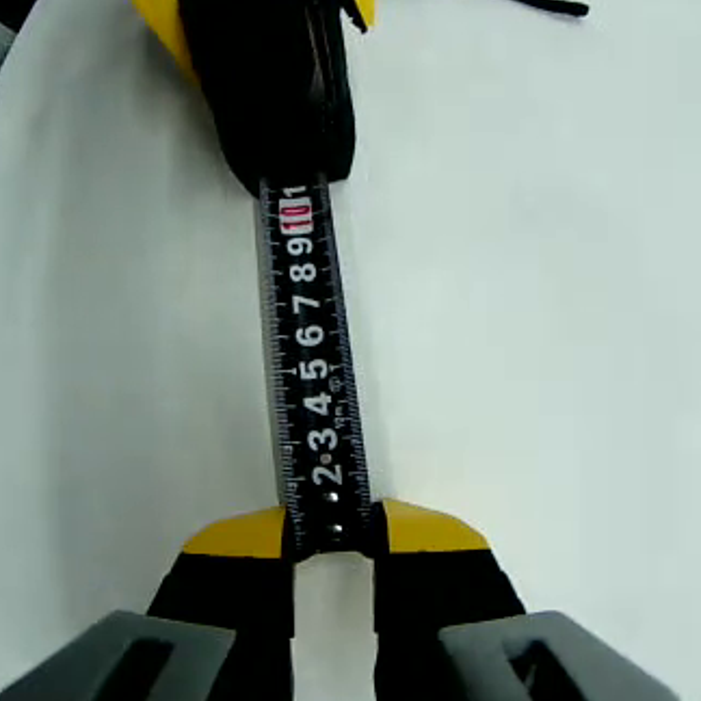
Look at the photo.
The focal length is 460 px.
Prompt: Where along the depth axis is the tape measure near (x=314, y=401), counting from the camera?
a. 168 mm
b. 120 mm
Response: b. 120 mm

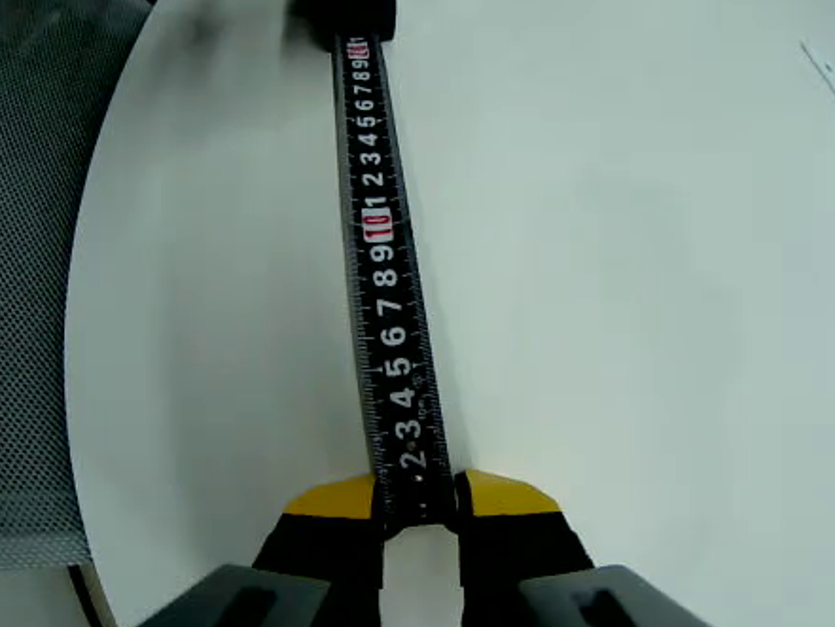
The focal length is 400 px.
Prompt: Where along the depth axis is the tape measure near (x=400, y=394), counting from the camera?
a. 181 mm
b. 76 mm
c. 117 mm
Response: c. 117 mm

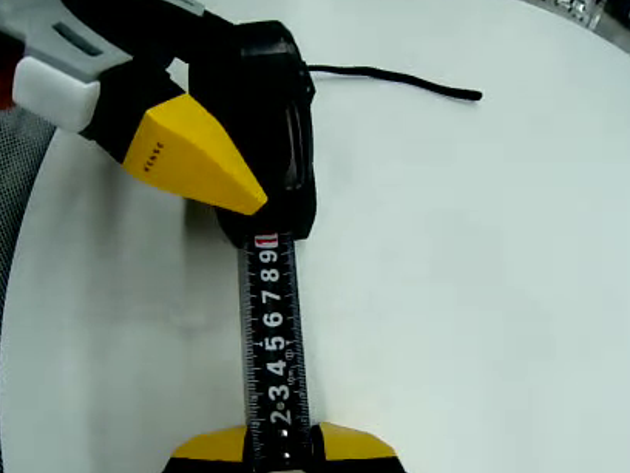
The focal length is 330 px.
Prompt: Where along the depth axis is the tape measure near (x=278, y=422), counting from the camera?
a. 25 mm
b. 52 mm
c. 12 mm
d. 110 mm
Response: d. 110 mm

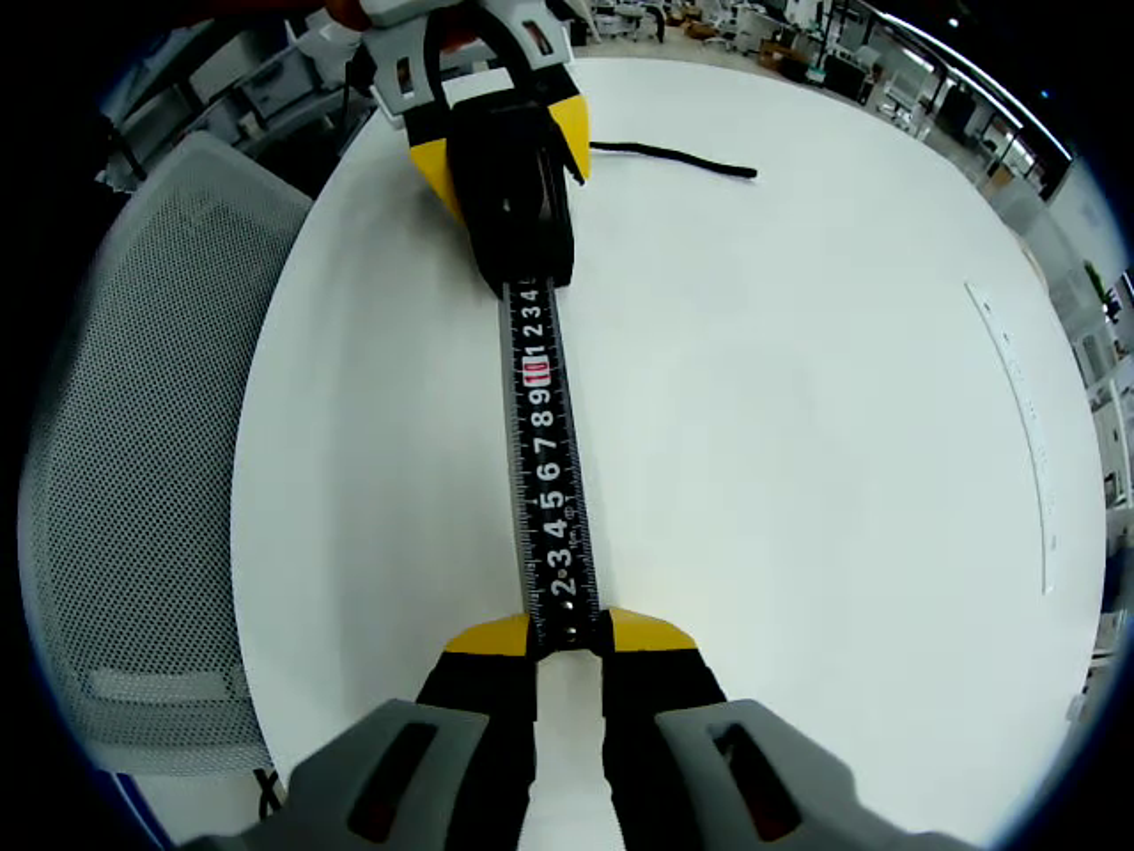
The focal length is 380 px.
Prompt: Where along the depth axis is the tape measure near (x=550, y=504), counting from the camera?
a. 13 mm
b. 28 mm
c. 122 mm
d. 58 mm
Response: c. 122 mm

